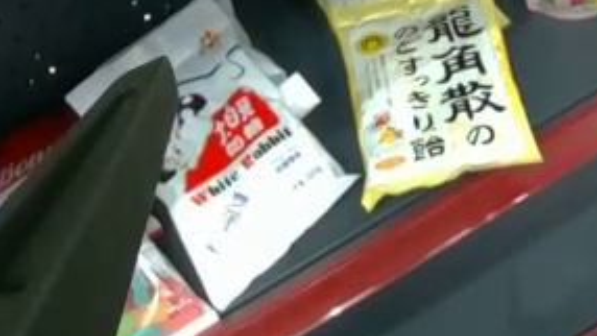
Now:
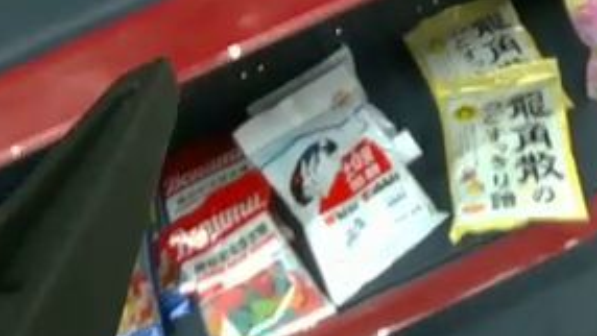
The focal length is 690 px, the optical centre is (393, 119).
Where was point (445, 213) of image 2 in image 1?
[355, 174]
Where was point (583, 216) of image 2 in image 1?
[534, 156]
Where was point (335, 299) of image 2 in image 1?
[216, 303]
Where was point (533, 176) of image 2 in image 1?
[465, 112]
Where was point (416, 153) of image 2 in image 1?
[312, 102]
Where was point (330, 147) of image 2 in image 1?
[197, 103]
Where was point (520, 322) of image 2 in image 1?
[476, 302]
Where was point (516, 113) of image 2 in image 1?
[437, 36]
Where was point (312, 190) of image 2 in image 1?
[175, 162]
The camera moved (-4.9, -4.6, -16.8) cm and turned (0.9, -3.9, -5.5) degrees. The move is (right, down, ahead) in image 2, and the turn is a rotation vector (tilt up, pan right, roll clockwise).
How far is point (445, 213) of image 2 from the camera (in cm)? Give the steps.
In image 1: (355, 174)
Lens distortion: small
Without the rotation = (355, 174) rotated by (-0.9, 3.9, 5.5) degrees = (396, 183)
Shift in x = 396 - 445 = -49 px
Pixels from centre = 396 - 393 = 3 px
Depth = (focal length · move right - pixels from centre · move ahead) / shift = (690 · (-4.9) - 3 · (-16.8)) / (-49) = (-3381 - (-50.4)) / (-49) = -3330.6 / (-49) = 68.0 cm
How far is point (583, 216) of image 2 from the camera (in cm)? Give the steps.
In image 1: (534, 156)
Lens distortion: small
Without the rotation = (534, 156) rotated by (-0.9, 3.9, 5.5) degrees = (579, 183)
Shift in y = 183 - 216 = -33 px
Pixels from centre = 183 - 119 = 64 px
Depth = (focal length · move down - pixels from centre · move ahead) / shift = (690 · (-4.6) - 64 · (-16.8)) / (-33) = (-3174 - (-1075.2)) / (-33) = -2098.8 / (-33) = 63.6 cm
